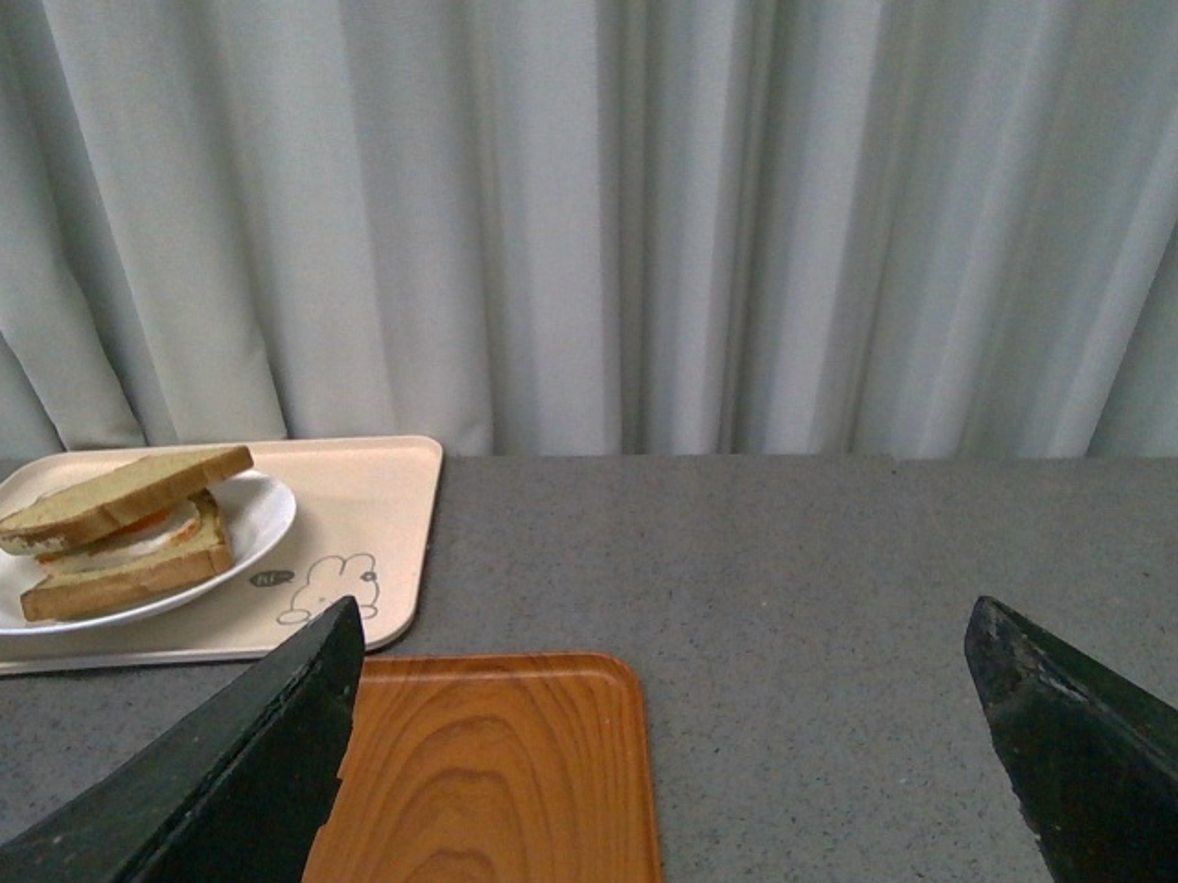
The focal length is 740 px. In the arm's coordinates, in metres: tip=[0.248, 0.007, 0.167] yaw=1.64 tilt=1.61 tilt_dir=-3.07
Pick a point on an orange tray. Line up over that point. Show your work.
Orange tray: at (492, 768)
Spot straight below the gripper: below the picture
Error right in the picture ≈ -0.070 m
Error up in the picture ≈ 0.192 m
Picture right, in the arm's axes = (cos(yaw), sin(yaw)) = (cos(1.64), sin(1.64)) = (-0.069, 0.998)
Picture up, in the arm's axes = (-sin(yaw), cos(yaw)) = (-0.998, -0.069)
Move = error right × picture right + error up × picture up = -0.070 × (-0.069, 0.998) + 0.192 × (-0.998, -0.069) = (-0.187, -0.083) m
Goal = tip + move = (0.248, 0.007) + (-0.187, -0.083) = (0.061, -0.076) m
Length of the move = √((-0.187)² + (-0.083)²) = 0.205 m
Lined up already (within 0.02 m)? 0.205 ≥ 0.02, so no
